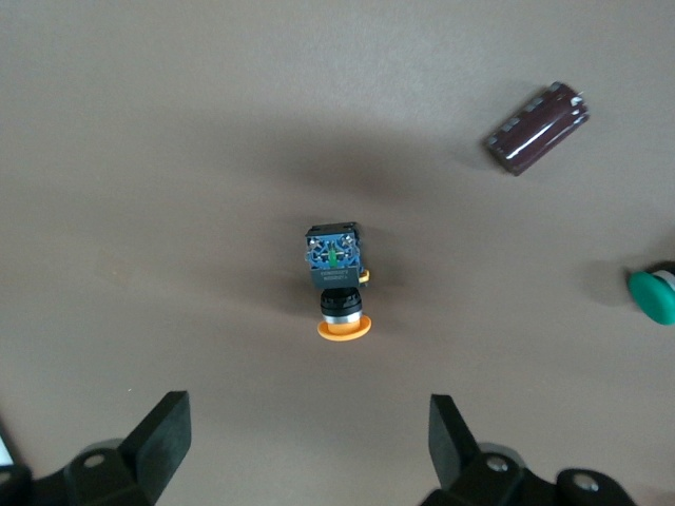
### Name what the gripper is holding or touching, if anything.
Nothing

### how about the spot at (378, 356), is it farther than 200 mm from the camera
Yes or no?
Yes.

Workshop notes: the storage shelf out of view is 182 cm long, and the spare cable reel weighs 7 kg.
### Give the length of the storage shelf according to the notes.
The storage shelf is 182 cm long.

### How far do you reckon the spot at (145, 135) is from the green button located at (655, 295), in mm? Answer in a sentence.
The actual distance between the spot at (145, 135) and the green button located at (655, 295) is close to 362 mm.

### Find the distance between the green button located at (655, 295) and the camera. Use mm. Answer in a sentence.
The photo places the green button located at (655, 295) at a depth of 266 mm.

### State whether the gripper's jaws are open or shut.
Open

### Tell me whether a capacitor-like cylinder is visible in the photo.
Yes, a dark, shiny capacitor-like cylinder is visible.

